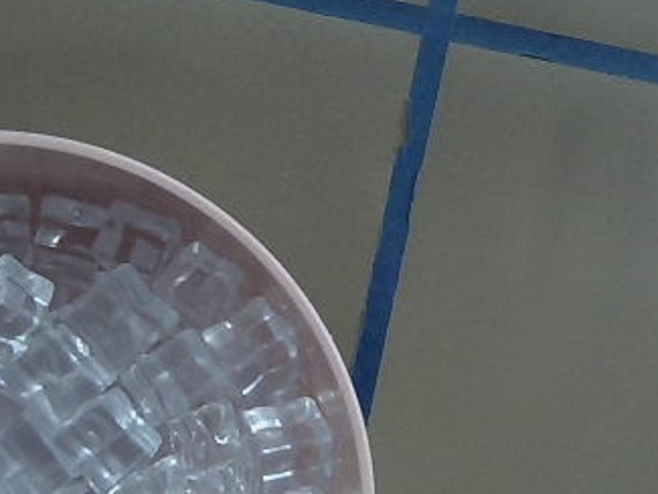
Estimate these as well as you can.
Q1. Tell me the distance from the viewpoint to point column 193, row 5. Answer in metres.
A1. 0.336 metres

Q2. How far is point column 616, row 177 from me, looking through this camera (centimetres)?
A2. 33.9 centimetres

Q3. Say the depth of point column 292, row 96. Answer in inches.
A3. 13.3 inches

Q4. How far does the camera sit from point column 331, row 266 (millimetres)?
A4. 338 millimetres

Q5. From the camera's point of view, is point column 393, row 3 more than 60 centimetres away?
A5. no

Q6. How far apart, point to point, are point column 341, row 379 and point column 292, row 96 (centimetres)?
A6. 12.7 centimetres

